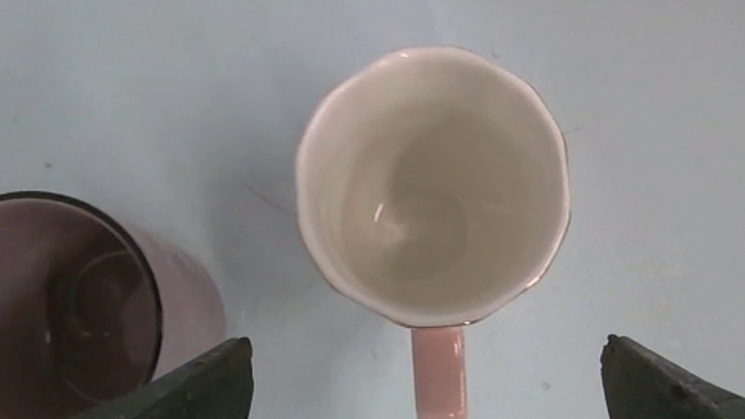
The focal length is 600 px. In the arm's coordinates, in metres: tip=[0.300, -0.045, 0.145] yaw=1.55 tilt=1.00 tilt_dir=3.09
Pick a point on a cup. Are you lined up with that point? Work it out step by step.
Cup: at (46, 307)
Going straight down, the gripper lands at: (423, 351)
Offset right in the picture ≈ -0.162 m
Offset up in the picture ≈ 0.020 m
Picture right, in the arm's axes = (cos(yaw), sin(yaw)) = (cos(1.55), sin(1.55)) = (0.021, 1.000)
Picture up, in the arm's axes = (-sin(yaw), cos(yaw)) = (-1.000, 0.021)
Move = offset right · picture right + offset up · picture up = -0.162 · (0.021, 1.000) + 0.020 · (-1.000, 0.021) = (-0.023, -0.162) m
New position = tip + move = (0.300, -0.045) + (-0.023, -0.162) = (0.277, -0.207) m
Distance to move = √((-0.023)² + (-0.162)²) = 0.164 m
Lined up (within 0.02 m)? 0.164 ≥ 0.02, so no
